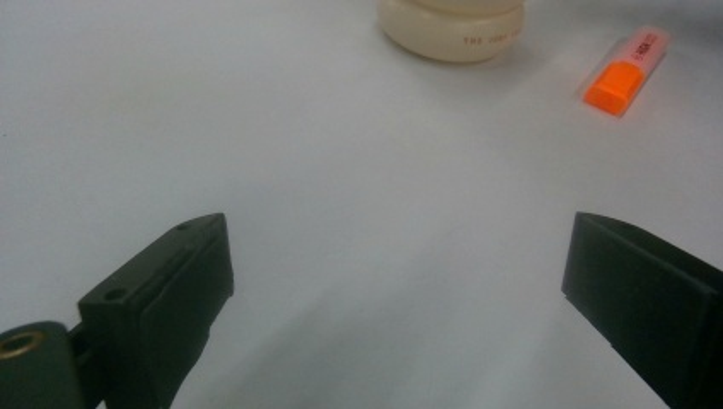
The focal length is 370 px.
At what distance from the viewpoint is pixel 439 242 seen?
0.160m

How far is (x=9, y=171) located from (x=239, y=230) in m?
0.111

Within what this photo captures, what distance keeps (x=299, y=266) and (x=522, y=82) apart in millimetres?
193

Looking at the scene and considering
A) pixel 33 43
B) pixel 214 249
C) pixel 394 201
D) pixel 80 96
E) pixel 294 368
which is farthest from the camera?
pixel 33 43

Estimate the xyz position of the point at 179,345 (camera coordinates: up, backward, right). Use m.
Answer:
(-0.025, -0.066, -0.033)

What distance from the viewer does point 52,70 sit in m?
0.212

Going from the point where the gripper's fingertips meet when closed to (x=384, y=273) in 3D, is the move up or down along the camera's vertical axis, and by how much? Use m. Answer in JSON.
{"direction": "down", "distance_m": 0.020}

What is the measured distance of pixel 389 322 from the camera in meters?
0.136

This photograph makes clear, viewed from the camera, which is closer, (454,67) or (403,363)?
(403,363)

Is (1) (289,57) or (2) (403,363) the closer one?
(2) (403,363)

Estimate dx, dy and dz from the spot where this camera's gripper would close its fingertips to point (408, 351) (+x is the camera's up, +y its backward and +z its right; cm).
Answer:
(-4.5, -1.7, 0.7)

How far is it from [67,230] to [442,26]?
0.726 feet

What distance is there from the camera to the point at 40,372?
0.049 meters

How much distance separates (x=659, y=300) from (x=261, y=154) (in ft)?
0.534

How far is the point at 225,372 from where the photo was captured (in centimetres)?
12.2

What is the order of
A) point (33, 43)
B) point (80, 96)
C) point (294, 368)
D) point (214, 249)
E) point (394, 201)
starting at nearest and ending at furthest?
point (214, 249), point (294, 368), point (394, 201), point (80, 96), point (33, 43)

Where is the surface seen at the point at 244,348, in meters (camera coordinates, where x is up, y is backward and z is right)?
(-0.049, -0.127, -0.040)

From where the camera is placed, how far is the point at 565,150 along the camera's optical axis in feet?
0.668

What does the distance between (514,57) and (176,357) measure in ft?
0.909

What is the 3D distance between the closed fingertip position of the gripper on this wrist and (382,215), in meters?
0.053

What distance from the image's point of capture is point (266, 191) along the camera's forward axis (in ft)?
0.558

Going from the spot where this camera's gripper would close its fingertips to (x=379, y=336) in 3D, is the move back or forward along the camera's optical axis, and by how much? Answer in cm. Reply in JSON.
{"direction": "forward", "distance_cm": 2.0}

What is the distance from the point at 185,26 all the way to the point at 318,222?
190 mm

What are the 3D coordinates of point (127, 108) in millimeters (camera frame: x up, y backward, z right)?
(52, -198, -126)

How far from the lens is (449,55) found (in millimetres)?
237

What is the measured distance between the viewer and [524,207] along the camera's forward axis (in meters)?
0.176
